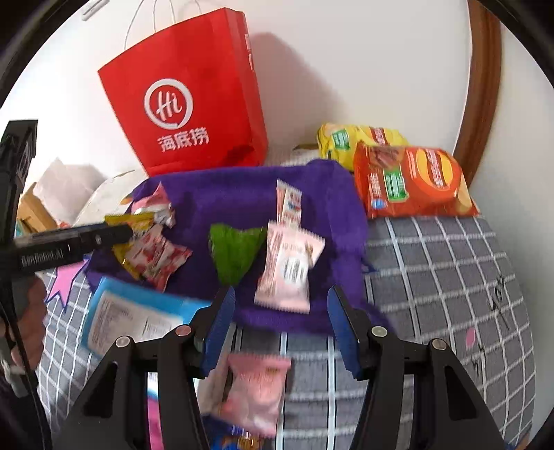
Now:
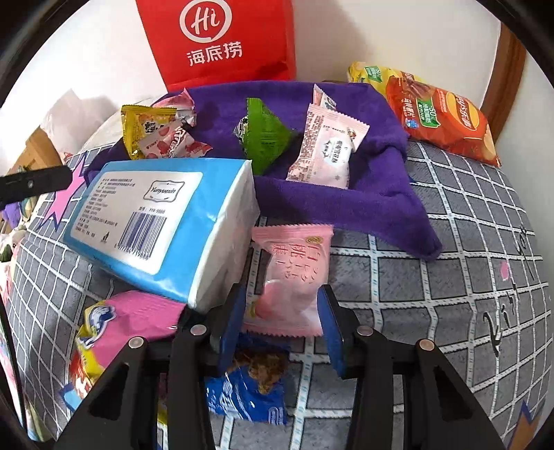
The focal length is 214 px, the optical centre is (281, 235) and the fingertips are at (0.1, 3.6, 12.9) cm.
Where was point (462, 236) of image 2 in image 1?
[422, 321]
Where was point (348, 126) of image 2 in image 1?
[306, 240]
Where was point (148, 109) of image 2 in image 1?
[128, 216]
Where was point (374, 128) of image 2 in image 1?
[338, 224]
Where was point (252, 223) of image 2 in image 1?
[229, 346]
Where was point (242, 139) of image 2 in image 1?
[213, 259]
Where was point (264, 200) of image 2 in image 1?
[237, 319]
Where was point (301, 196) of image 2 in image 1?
[265, 320]
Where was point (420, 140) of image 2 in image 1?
[388, 216]
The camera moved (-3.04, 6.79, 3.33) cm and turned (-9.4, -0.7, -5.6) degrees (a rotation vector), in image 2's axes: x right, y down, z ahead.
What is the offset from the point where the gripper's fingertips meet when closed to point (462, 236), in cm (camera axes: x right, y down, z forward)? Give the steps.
In image 1: (422, 321)
Lens distortion: too large to triangulate
Estimated depth ≈ 14.2 cm
Right of the camera ≈ 16.5 cm
Down from the camera ≈ 0.1 cm
From the fingertips = (right, down, depth) - fingertips = (16.5, 0.1, 14.2) - (0.1, 3.6, 12.9) = (16.4, -3.5, 1.3) cm
Between the fingers? no
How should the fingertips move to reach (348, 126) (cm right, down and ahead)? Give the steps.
In image 1: (306, 240)
Lens distortion: too large to triangulate
Estimated depth ≈ 15.4 cm
Right of the camera ≈ 5.6 cm
Down from the camera ≈ -9.1 cm
From the fingertips = (right, down, depth) - fingertips = (5.6, -9.1, 15.4) - (0.1, 3.6, 12.9) = (5.5, -12.7, 2.5) cm
Between the fingers? no
